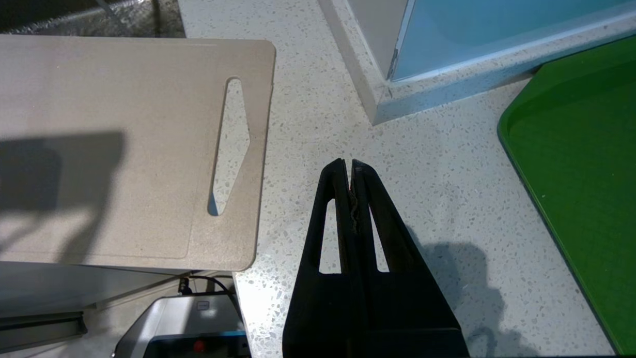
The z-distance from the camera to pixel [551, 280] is 296 mm.
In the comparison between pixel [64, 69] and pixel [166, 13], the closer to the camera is pixel [64, 69].
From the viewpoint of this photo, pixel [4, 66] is 378 mm away.
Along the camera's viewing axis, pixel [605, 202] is 316 mm out.
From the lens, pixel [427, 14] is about 239 mm away.
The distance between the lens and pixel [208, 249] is 310 mm.
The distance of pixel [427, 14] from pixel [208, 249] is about 269 mm.
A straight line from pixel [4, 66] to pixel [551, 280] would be 622 mm long.
